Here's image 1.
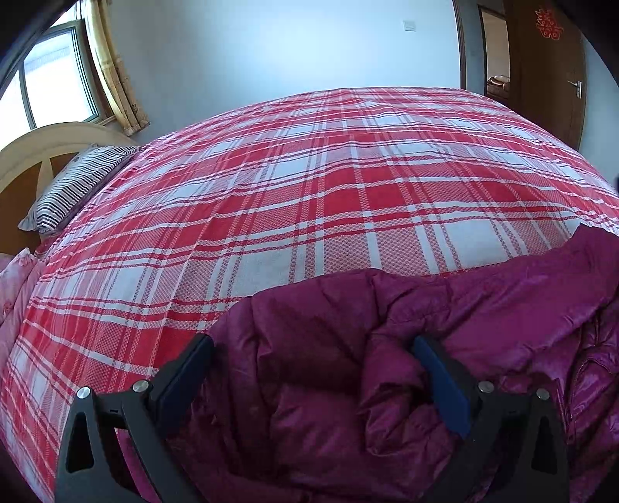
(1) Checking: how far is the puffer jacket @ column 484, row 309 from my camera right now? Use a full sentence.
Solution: Along the camera's viewing axis, the puffer jacket @ column 484, row 309 is 9.5 centimetres out.
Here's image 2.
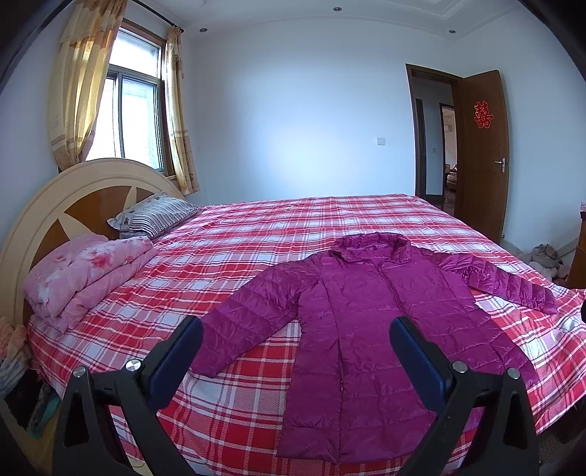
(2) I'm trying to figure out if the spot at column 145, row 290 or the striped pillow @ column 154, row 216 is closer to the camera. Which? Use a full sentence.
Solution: Looking at the spot at column 145, row 290 and the striped pillow @ column 154, row 216, the camera sits closer to the spot at column 145, row 290.
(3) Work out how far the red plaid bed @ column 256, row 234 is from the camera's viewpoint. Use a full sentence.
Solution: From the lens, the red plaid bed @ column 256, row 234 is about 95.4 centimetres away.
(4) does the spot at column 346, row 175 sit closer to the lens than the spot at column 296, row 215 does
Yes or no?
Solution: no
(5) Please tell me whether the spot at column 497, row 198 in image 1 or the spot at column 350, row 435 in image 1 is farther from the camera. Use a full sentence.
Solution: Given the spot at column 497, row 198 in image 1 and the spot at column 350, row 435 in image 1, the farther one from the lens is the spot at column 497, row 198 in image 1.
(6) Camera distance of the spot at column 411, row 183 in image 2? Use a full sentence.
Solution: Seen from the camera, the spot at column 411, row 183 in image 2 lies at a depth of 229.9 centimetres.
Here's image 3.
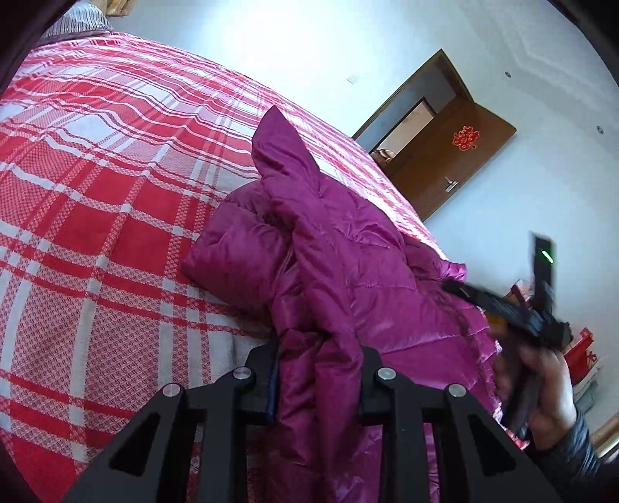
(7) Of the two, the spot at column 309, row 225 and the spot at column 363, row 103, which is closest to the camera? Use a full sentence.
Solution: In this photo, of the spot at column 309, row 225 and the spot at column 363, row 103, the one closer to the camera is the spot at column 309, row 225.
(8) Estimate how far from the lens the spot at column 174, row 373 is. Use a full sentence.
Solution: The camera depth at the spot at column 174, row 373 is 8.2 centimetres.
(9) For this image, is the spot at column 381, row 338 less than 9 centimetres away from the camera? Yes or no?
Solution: no
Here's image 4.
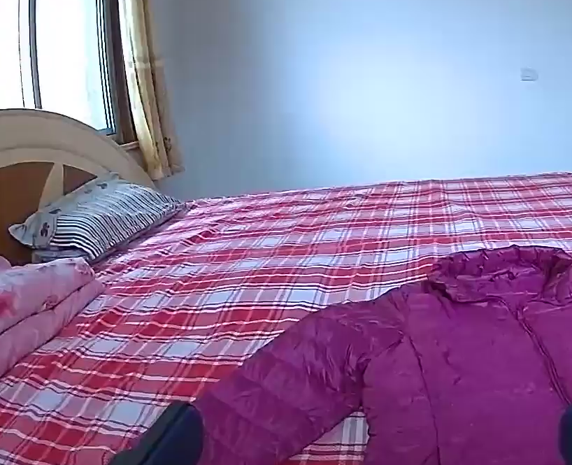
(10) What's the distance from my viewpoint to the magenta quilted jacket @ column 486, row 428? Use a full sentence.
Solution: From the lens, the magenta quilted jacket @ column 486, row 428 is about 33.4 centimetres away.
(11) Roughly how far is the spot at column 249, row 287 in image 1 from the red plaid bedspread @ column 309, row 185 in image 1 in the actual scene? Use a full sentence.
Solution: As the crow flies, the spot at column 249, row 287 in image 1 to the red plaid bedspread @ column 309, row 185 in image 1 is 12.4 centimetres.
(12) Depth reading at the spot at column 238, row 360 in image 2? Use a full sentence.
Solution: The spot at column 238, row 360 in image 2 lies at roughly 35.2 centimetres from the camera.
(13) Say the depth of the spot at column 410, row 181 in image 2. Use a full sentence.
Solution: The range from the camera to the spot at column 410, row 181 in image 2 is 228.8 centimetres.
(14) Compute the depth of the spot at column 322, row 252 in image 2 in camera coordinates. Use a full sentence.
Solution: The distance from the camera to the spot at column 322, row 252 in image 2 is 64.8 centimetres.
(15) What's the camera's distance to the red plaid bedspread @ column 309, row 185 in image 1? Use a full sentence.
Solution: By my estimate, the red plaid bedspread @ column 309, row 185 in image 1 is 22.9 centimetres from the camera.
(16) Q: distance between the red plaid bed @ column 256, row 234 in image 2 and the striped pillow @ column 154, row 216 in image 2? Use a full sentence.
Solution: A string stretched from the red plaid bed @ column 256, row 234 in image 2 to the striped pillow @ column 154, row 216 in image 2 would measure 63.1 centimetres.
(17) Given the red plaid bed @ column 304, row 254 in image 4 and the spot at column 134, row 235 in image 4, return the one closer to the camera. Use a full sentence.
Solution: Depth-wise, of the red plaid bed @ column 304, row 254 in image 4 and the spot at column 134, row 235 in image 4, the nearer is the red plaid bed @ column 304, row 254 in image 4.
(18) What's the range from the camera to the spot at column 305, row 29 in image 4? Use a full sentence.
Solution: By my estimate, the spot at column 305, row 29 in image 4 is 230.2 centimetres from the camera.
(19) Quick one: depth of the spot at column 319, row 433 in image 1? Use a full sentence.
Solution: From where the picture was taken, the spot at column 319, row 433 in image 1 is about 7.3 centimetres away.
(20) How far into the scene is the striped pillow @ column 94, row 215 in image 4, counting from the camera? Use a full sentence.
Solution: Along the camera's viewing axis, the striped pillow @ column 94, row 215 in image 4 is 122.7 centimetres out.
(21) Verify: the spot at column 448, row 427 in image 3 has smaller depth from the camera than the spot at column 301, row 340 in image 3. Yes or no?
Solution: yes
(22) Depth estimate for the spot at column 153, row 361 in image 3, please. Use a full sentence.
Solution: The spot at column 153, row 361 in image 3 is at a depth of 7.8 centimetres.
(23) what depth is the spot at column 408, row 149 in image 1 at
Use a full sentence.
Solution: By my estimate, the spot at column 408, row 149 in image 1 is 24.8 centimetres from the camera.
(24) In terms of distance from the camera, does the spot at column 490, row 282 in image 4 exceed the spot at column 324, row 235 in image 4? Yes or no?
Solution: no
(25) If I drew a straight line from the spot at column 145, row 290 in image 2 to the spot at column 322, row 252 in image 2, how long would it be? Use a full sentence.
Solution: The vector from the spot at column 145, row 290 in image 2 to the spot at column 322, row 252 in image 2 has a length of 55.5 centimetres.
